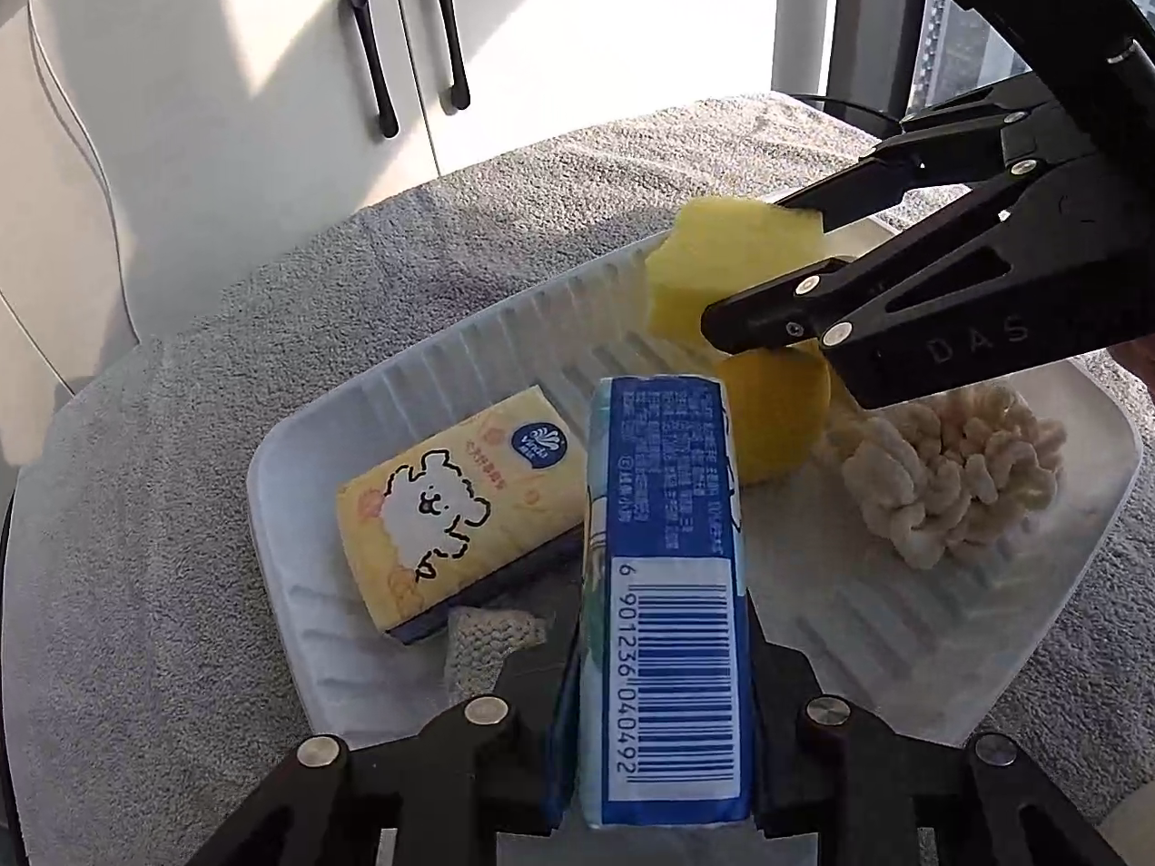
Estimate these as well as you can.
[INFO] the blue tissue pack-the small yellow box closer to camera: blue tissue pack
